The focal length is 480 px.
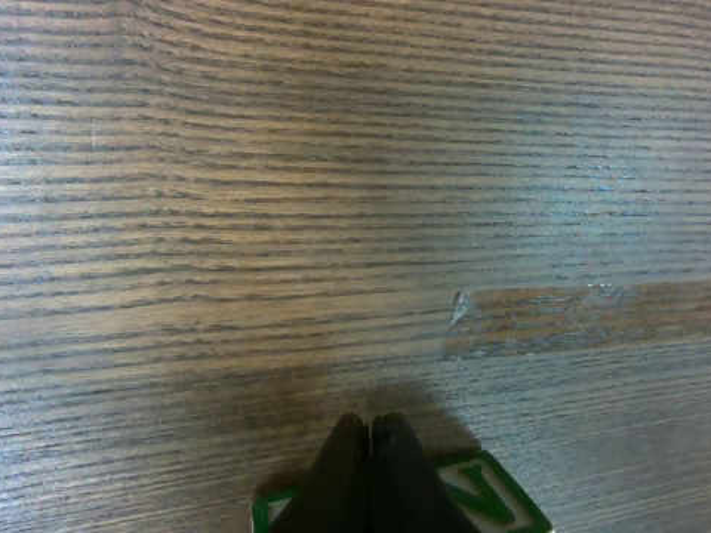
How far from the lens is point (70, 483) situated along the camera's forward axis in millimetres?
99

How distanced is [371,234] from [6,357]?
0.073 meters

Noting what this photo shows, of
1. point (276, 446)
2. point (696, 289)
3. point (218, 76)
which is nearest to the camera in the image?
point (218, 76)

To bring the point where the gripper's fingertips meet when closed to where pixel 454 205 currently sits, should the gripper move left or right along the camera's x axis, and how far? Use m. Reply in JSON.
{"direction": "right", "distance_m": 0.018}

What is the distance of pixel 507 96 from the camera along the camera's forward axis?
4.06 inches

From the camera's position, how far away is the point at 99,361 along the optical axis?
0.095m

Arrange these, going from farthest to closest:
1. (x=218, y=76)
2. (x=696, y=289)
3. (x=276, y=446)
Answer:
(x=696, y=289), (x=276, y=446), (x=218, y=76)

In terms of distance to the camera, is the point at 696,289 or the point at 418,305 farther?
the point at 696,289

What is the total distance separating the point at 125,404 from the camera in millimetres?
98

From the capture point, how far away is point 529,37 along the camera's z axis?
101 millimetres

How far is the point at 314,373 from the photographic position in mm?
107

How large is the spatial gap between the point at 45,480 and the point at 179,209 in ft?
0.200

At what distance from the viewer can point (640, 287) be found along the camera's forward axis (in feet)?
0.412

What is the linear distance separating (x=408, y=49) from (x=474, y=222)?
4.0cm

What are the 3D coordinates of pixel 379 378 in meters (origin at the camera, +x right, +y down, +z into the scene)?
(0.006, 0.026, 0.112)

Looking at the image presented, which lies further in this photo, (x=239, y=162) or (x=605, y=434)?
(x=605, y=434)

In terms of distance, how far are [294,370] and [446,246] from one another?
0.044 metres

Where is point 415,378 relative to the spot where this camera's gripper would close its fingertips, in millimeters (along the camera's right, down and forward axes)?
(11, -7, 19)

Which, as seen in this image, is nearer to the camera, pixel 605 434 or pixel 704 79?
pixel 704 79

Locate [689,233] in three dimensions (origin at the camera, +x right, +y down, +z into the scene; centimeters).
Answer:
(9.1, -0.9, 12.5)

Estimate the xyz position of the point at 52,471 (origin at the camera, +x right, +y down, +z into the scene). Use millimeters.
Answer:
(-60, 41, 98)

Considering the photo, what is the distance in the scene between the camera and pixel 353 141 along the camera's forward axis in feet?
0.320

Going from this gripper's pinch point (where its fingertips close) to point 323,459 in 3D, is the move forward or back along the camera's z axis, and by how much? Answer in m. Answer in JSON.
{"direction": "back", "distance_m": 0.022}

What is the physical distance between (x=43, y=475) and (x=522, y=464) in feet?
0.371

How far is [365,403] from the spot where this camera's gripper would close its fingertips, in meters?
0.017

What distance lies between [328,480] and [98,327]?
0.184 ft

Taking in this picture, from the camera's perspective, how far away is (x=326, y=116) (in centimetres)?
9.5
